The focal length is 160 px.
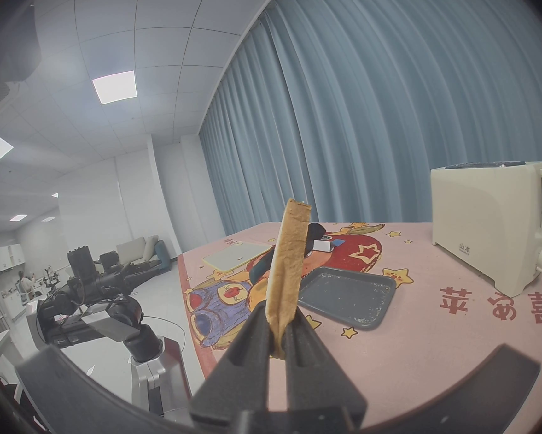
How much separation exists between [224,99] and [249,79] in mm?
784

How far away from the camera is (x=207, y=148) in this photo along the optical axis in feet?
11.04

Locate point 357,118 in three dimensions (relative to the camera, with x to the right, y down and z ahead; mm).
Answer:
(505, -582, 807)

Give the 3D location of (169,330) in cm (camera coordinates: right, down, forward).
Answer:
(-108.2, 118.6, 135.2)

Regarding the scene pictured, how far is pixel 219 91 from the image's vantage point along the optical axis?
2167 millimetres

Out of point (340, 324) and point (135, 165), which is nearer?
point (340, 324)

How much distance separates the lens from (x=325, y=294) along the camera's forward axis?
243 millimetres

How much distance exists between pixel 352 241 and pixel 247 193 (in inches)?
78.61

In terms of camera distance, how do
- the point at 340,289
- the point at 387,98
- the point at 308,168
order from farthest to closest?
the point at 308,168, the point at 387,98, the point at 340,289

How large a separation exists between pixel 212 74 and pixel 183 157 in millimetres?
2281

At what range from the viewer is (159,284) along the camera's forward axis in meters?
2.65

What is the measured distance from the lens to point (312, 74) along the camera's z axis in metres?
0.93

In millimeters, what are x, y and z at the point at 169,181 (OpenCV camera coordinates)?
(-2454, -855, 3568)

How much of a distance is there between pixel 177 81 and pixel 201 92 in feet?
1.65

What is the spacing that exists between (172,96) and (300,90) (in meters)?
2.31

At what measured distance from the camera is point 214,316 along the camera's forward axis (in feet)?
0.87

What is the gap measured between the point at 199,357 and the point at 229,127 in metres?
2.58

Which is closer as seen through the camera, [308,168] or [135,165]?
[308,168]

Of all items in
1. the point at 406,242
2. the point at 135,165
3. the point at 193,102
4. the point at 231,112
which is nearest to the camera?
the point at 406,242

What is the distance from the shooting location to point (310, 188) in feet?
4.18

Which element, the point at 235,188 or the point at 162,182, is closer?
the point at 235,188

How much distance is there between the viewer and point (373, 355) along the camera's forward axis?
118mm

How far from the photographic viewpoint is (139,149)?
10.852 feet
